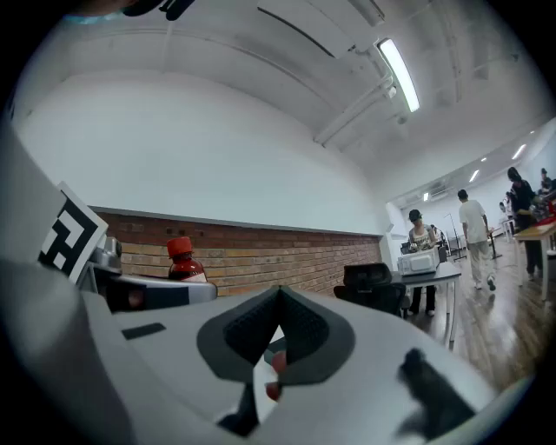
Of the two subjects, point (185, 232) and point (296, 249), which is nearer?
point (185, 232)

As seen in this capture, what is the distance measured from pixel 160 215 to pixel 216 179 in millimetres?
392

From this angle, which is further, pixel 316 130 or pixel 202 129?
pixel 316 130

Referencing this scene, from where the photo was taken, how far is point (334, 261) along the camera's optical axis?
136.6 centimetres

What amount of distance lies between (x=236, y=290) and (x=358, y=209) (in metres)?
1.968

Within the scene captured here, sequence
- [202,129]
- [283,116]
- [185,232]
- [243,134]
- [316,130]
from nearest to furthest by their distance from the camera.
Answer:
[185,232], [202,129], [243,134], [283,116], [316,130]

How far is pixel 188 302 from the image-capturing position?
0.103 meters

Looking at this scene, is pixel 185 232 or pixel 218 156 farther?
pixel 218 156

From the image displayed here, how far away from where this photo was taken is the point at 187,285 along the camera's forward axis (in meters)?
0.109

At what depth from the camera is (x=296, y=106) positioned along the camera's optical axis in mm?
1532

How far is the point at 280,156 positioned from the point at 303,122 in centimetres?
121.7

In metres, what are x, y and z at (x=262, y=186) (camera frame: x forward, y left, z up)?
(0.951, 0.127, 0.271)

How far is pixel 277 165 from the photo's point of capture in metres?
1.118

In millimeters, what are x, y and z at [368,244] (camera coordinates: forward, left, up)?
(2078, -1593, -392)

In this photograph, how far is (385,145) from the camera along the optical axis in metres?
2.255

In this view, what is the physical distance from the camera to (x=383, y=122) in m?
1.612

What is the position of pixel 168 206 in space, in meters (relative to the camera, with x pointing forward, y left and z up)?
(0.569, 0.584, 0.086)

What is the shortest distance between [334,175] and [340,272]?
4.283 ft

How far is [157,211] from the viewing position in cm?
52.9

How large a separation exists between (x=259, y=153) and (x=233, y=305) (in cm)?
117.9

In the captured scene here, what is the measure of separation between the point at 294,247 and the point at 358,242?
132.1 cm

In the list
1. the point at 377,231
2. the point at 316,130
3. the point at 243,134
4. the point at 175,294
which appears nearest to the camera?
the point at 175,294

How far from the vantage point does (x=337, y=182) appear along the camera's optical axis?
5.585 feet
